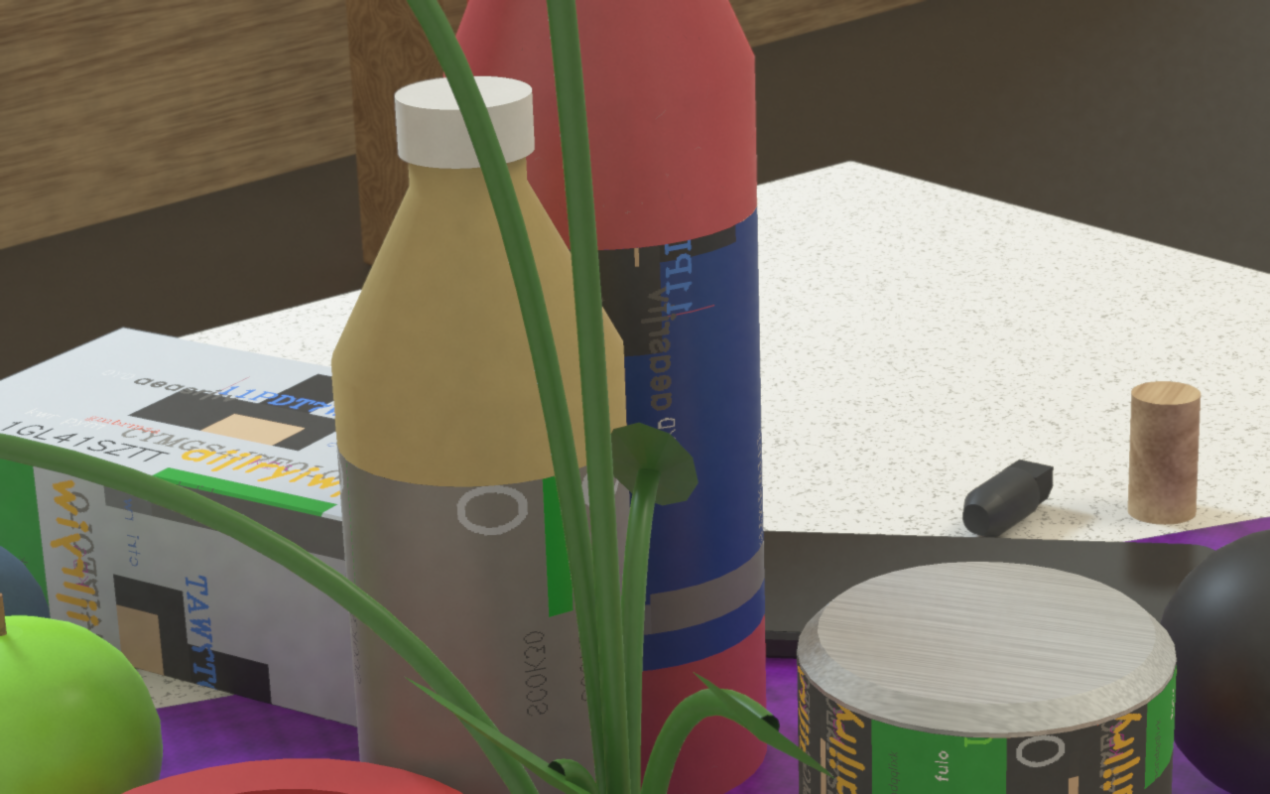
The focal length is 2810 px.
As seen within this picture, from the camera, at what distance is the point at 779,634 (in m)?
0.793

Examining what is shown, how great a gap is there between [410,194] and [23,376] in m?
0.279

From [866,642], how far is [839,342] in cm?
50.9

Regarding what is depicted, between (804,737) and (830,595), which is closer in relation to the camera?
(804,737)

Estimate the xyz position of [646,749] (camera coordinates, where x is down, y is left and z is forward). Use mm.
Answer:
(89, -3, 707)

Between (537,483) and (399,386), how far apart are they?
0.037m

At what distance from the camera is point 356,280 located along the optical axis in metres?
3.509

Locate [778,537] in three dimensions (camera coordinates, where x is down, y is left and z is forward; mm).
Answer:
(43, -44, 857)

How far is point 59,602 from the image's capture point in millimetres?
811

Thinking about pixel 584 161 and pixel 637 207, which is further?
pixel 637 207

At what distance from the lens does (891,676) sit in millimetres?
533

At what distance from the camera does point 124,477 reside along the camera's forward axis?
44.0 cm

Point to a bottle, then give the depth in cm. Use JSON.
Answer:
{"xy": [463, 460], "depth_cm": 60.7}

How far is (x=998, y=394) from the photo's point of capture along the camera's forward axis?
993mm

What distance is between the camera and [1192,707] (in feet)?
2.236

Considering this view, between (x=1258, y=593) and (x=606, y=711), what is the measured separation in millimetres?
281

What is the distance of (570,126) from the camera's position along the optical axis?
39.1cm

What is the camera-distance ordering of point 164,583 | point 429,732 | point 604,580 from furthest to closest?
point 164,583 → point 429,732 → point 604,580
